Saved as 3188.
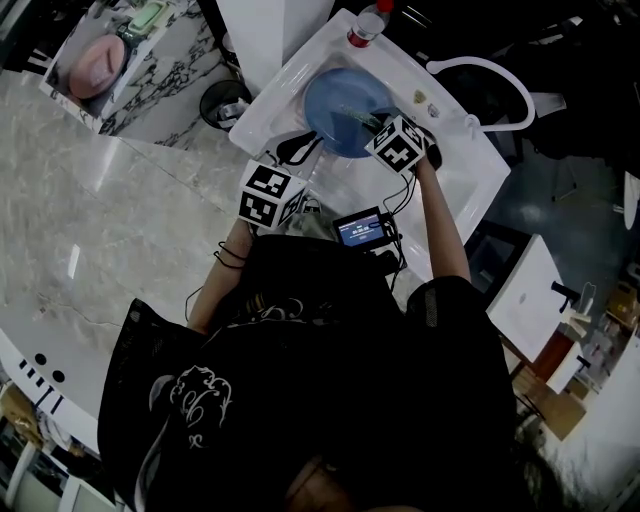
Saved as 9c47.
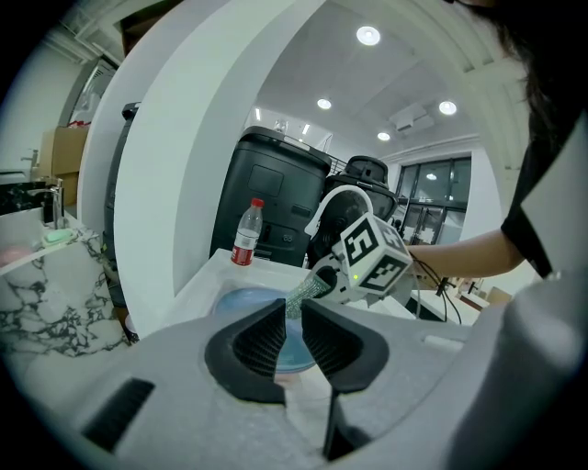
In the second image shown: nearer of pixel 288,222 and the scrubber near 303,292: The scrubber near 303,292.
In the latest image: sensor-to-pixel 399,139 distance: 419.0 centimetres.
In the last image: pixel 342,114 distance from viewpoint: 415.1 centimetres.
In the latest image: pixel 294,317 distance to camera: 24.9 centimetres.
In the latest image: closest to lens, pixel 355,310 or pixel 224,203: Pixel 355,310.
